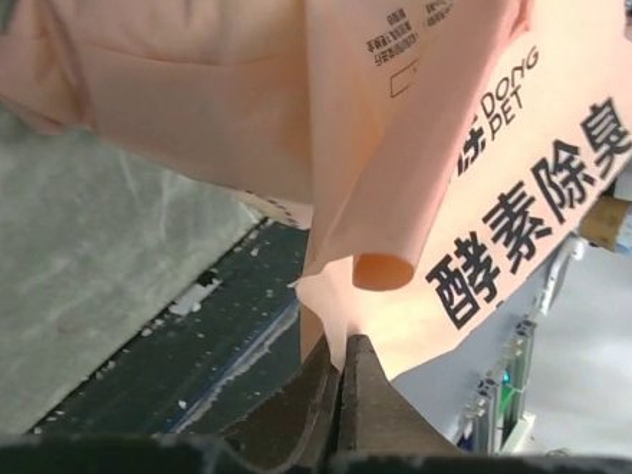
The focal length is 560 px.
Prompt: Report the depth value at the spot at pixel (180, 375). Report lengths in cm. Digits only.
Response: 29.5

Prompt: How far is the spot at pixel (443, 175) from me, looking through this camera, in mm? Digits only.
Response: 115

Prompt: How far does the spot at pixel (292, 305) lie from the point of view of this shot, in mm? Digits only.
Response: 348

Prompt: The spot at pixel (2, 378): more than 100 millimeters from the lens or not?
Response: Yes.

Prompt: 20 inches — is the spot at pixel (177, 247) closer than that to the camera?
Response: Yes.

